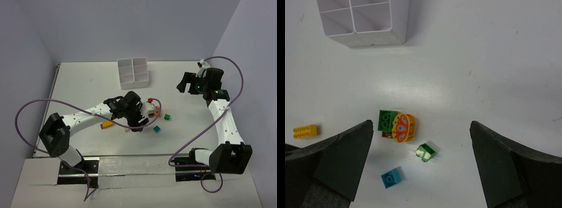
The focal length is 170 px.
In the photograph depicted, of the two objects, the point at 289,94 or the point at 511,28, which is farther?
the point at 289,94

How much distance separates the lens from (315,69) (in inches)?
20.00

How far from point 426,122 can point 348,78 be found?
25.6 cm

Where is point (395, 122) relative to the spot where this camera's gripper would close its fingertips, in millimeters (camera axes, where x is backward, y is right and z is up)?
(-222, -62, -24)

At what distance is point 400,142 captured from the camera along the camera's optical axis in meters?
0.363

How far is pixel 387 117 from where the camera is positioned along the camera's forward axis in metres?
0.378

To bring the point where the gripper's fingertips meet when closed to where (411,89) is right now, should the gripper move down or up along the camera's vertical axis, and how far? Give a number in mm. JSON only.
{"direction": "up", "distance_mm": 50}

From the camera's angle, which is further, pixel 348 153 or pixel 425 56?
pixel 425 56

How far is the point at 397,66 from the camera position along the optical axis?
41.8 centimetres

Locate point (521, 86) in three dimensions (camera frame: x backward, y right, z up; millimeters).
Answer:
(-326, 182, 32)

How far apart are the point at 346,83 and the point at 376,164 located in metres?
0.231

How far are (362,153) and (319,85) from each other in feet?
1.531

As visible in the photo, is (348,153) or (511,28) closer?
(348,153)

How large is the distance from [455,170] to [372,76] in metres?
0.300

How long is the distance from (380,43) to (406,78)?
0.376 ft

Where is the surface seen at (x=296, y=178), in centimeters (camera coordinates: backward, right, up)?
(-6.4, -5.0, -2.9)

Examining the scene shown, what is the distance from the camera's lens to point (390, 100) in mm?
415

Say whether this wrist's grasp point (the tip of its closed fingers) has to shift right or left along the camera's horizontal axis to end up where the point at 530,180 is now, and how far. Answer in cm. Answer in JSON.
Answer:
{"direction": "right", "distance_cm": 4.3}

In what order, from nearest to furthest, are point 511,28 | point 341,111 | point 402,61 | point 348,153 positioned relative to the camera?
point 348,153, point 511,28, point 402,61, point 341,111

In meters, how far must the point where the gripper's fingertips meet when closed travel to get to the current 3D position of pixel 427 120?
0.233

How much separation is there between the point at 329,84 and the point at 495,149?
20.12 inches

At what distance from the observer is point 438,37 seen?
391mm

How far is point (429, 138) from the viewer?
0.376 m

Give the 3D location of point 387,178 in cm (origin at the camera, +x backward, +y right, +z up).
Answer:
(-37.9, -8.8, -16.8)

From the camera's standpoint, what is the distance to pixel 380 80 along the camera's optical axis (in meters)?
0.430

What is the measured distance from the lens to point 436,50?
38.9 centimetres

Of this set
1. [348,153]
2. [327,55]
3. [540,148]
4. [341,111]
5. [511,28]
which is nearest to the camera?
[348,153]
